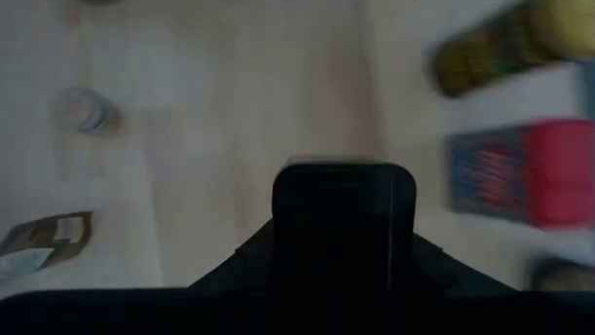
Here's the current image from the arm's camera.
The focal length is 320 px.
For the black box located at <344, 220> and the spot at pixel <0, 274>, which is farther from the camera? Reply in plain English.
Of the black box located at <344, 220> and the spot at pixel <0, 274>, the one sitting further away is the spot at pixel <0, 274>.
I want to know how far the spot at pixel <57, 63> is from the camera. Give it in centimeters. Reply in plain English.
The spot at pixel <57, 63> is at a depth of 32.4 cm.
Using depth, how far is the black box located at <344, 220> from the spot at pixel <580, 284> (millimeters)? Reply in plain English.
distance from the black box located at <344, 220> to the spot at pixel <580, 284> is roughly 265 mm
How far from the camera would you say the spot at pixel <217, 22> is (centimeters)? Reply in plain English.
In this image, the depth of the spot at pixel <217, 22> is roughly 35.7 cm.
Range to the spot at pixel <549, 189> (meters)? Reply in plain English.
Looking through the camera, the spot at pixel <549, 189> is about 0.183 m away.
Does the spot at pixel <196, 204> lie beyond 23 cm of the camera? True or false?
true
